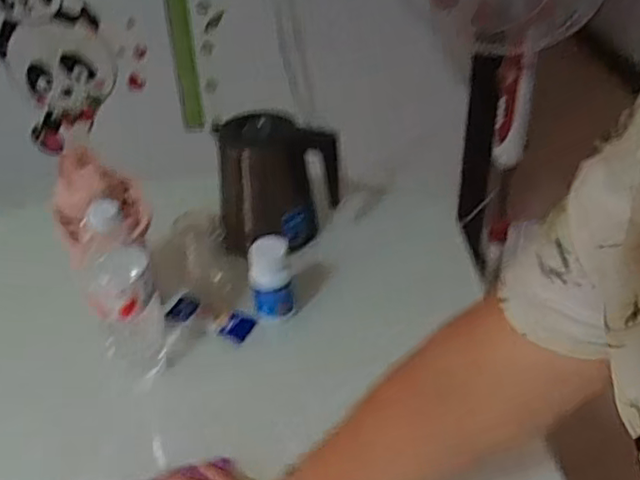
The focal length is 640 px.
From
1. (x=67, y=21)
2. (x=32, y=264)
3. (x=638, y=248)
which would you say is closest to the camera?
(x=638, y=248)

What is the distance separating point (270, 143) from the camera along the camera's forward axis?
85.1 centimetres

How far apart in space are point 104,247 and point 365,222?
1.497 feet

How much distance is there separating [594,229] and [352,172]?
150.3cm

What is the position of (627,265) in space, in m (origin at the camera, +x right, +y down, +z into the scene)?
(0.122, 0.010, 0.259)

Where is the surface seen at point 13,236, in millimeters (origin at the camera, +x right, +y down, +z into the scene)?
(-490, -6, 1016)

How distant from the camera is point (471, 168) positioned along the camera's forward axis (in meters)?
1.63

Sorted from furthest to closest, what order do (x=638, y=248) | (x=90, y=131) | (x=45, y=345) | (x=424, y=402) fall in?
1. (x=90, y=131)
2. (x=45, y=345)
3. (x=424, y=402)
4. (x=638, y=248)

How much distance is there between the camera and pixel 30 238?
101.9 cm

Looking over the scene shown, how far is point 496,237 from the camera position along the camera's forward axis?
1.61m

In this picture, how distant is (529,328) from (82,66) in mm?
1399

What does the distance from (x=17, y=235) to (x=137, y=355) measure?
378 millimetres

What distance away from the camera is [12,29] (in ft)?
4.86

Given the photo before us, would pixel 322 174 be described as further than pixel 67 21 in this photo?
No

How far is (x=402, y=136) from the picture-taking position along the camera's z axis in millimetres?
1755

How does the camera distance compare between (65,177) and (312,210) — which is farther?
(312,210)

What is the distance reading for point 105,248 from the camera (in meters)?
0.68

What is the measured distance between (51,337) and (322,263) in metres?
0.40

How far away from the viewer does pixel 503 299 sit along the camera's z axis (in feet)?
1.20

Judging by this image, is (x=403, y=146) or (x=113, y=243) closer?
(x=113, y=243)

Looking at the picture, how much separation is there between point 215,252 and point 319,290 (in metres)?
0.20

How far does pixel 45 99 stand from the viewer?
156.8 centimetres

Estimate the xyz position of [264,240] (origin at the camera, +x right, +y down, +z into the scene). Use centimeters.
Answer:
(-6.7, 0.1, 77.2)
